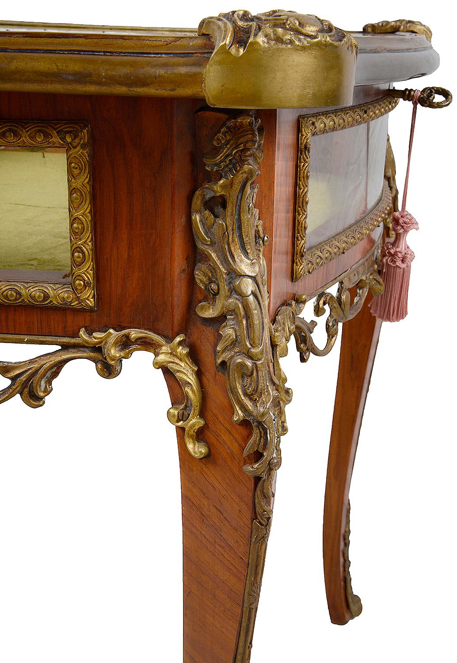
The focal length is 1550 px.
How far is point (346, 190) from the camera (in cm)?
152.4
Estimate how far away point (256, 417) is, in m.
1.349
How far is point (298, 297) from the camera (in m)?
1.427
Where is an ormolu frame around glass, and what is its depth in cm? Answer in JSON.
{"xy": [302, 185], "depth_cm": 138.9}
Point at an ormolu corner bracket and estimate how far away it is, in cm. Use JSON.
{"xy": [278, 62], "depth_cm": 122.0}
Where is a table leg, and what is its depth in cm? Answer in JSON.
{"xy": [345, 459], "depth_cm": 193.8}
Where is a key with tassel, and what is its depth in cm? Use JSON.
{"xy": [402, 225], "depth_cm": 170.7}
